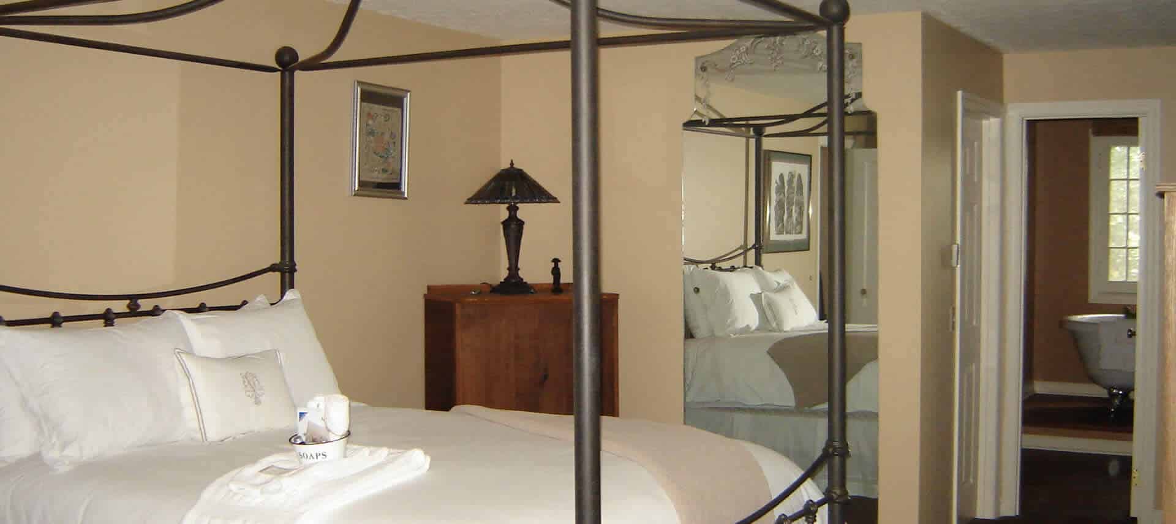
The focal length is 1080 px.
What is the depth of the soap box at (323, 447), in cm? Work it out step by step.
Edges: (288, 440), (349, 438)
True span ≈ 14.3 cm
Span in the image = sqrt((349 - 288)^2 + (440 - 438)^2) = 61 px
Depth = focal length * true span / span in the image = 1080 * 14.3 / 61 = 253.2 cm
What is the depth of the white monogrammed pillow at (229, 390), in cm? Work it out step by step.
Edges: (176, 351), (295, 425)
True span ≈ 38.7 cm
Span in the image = sqrt((295 - 176)^2 + (425 - 351)^2) = 140 px
Depth = focal length * true span / span in the image = 1080 * 38.7 / 140 = 298.5 cm
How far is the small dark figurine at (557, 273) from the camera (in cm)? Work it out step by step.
Edges: (556, 257), (557, 294)
True span ≈ 15.9 cm
Span in the image = sqrt((557 - 556)^2 + (294 - 257)^2) = 37 px
Depth = focal length * true span / span in the image = 1080 * 15.9 / 37 = 464.1 cm
